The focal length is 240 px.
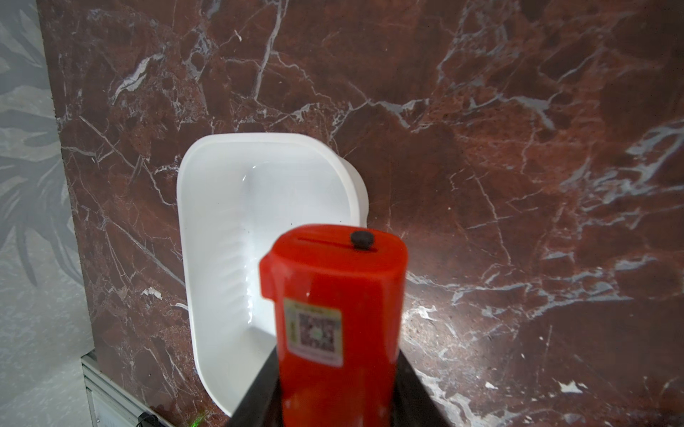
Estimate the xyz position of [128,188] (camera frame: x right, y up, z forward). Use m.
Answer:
(-0.298, 0.036, 0.347)

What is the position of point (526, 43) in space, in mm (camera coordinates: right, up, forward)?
(120, 99, 150)

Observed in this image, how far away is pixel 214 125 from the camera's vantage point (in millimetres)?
262

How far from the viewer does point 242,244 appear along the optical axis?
10.65 inches

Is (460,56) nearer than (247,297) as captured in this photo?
Yes

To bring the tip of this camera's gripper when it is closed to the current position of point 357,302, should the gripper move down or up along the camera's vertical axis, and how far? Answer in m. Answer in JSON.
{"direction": "up", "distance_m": 0.032}

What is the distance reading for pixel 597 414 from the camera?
0.169 m

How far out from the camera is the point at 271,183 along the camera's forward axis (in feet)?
0.796

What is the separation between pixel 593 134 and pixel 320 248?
0.621ft

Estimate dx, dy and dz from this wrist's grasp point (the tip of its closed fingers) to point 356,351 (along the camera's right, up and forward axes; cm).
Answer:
(0.5, 1.9, -3.6)

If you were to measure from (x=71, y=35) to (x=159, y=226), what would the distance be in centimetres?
28.3

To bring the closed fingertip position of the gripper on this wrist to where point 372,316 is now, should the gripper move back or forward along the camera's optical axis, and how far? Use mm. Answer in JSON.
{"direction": "back", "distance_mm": 39}

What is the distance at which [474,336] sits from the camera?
19.3cm

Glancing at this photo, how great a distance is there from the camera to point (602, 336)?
0.526 ft

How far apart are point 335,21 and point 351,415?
0.233 metres

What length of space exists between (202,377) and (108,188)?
31.2cm

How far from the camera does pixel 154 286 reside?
36.5 cm

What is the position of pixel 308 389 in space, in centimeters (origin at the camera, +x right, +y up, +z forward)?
(-0.7, -4.4, 6.6)

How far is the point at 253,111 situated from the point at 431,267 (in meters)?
0.213

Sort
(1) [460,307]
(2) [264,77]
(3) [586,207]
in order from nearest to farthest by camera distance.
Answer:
(3) [586,207]
(1) [460,307]
(2) [264,77]

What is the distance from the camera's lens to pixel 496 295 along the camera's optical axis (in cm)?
18.1

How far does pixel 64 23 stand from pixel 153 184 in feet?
0.839

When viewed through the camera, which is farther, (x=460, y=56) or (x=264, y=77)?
(x=264, y=77)

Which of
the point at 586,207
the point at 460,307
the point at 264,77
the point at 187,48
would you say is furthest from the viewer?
the point at 187,48

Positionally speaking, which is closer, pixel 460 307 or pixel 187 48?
pixel 460 307

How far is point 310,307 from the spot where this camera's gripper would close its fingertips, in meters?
0.049

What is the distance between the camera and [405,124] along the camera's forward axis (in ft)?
0.609
